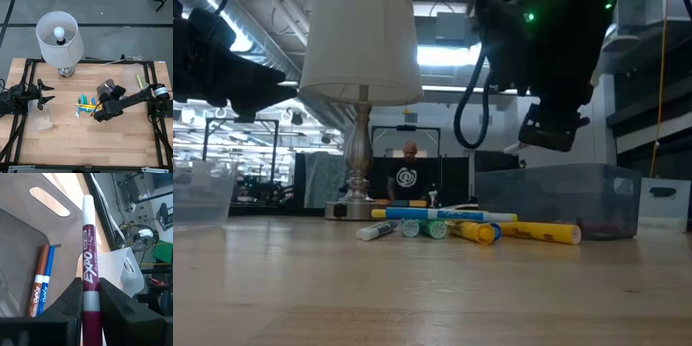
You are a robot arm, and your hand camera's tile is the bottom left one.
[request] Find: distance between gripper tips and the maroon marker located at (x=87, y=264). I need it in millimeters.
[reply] 19
